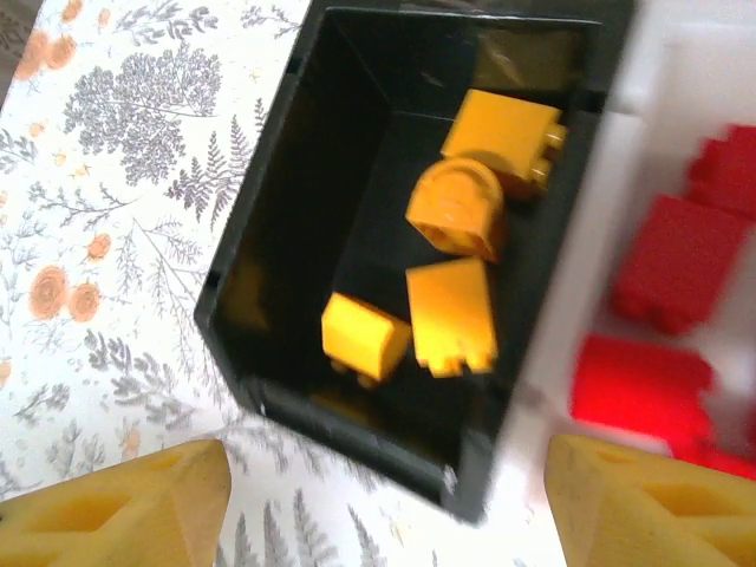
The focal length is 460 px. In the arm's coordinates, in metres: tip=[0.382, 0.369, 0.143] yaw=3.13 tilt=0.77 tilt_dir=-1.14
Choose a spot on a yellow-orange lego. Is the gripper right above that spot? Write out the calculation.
Yellow-orange lego: pixel (450, 301)
Going straight down, the gripper lands at: (489, 423)
Error right in the image ≈ -0.007 m
Error up in the image ≈ 0.049 m
Image right, in the arm's axes = (cos(yaw), sin(yaw)) = (cos(3.13), sin(3.13)) = (-1.000, 0.012)
Image up, in the arm's axes = (-sin(yaw), cos(yaw)) = (-0.012, -1.000)
Move = error right × image right + error up × image up = -0.007 × (-1.000, 0.012) + 0.049 × (-0.012, -1.000) = (0.006, -0.049) m
Goal = tip + move = (0.382, 0.369) + (0.006, -0.049) = (0.388, 0.320) m
Distance to move = √(0.006² + (-0.049)²) = 0.049 m
Lined up (within 0.02 m)? 0.049 ≥ 0.02, so no
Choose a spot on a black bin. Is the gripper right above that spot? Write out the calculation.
Black bin: pixel (382, 71)
Going straight down, the gripper lands at: (489, 423)
Error right in the image ≈ -0.028 m
Error up in the image ≈ 0.151 m
Image right, in the arm's axes = (cos(yaw), sin(yaw)) = (cos(3.13), sin(3.13)) = (-1.000, 0.012)
Image up, in the arm's axes = (-sin(yaw), cos(yaw)) = (-0.012, -1.000)
Move = error right × image right + error up × image up = -0.028 × (-1.000, 0.012) + 0.151 × (-0.012, -1.000) = (0.026, -0.151) m
Goal = tip + move = (0.382, 0.369) + (0.026, -0.151) = (0.408, 0.218) m
Distance to move = √(0.026² + (-0.151)²) = 0.153 m
Lined up (within 0.02 m)? 0.153 ≥ 0.02, so no
